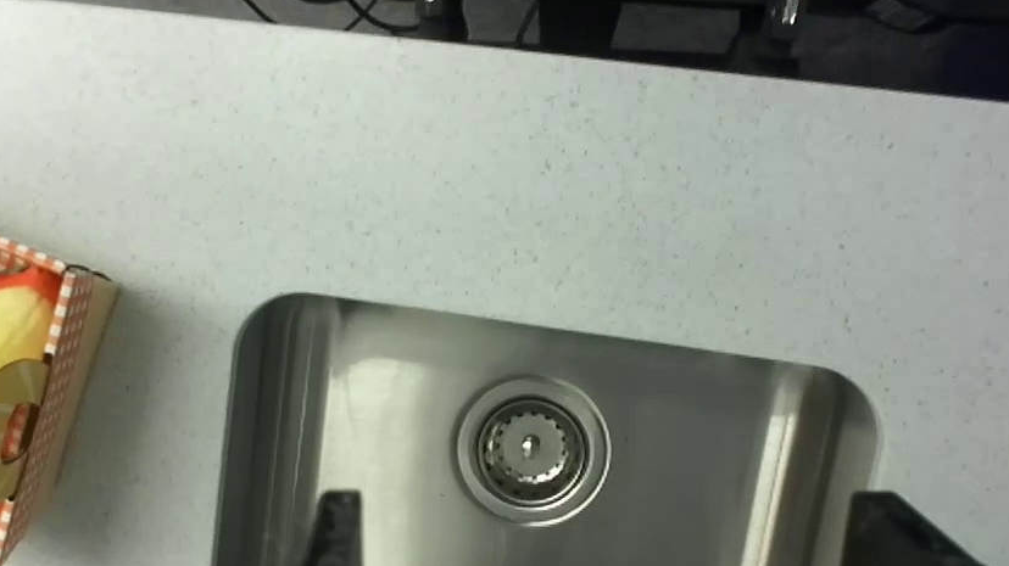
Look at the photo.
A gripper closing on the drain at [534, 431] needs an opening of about 11.5 cm.
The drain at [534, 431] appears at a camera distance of 70.0 cm.
